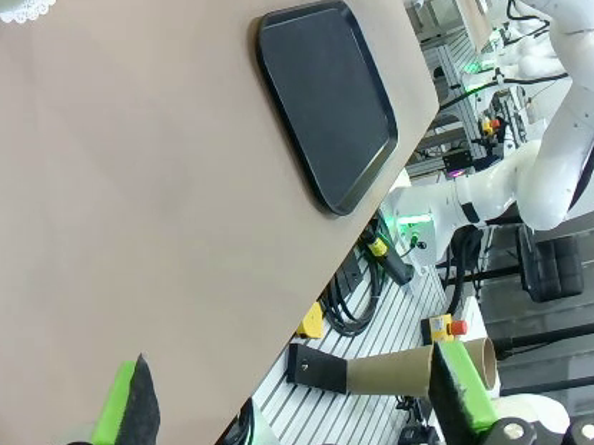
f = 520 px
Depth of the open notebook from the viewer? The camera can't see the open notebook from here.
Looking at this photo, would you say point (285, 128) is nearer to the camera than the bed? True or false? There isn't a bed in this view.
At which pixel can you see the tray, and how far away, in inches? (327, 98), 26.9 in
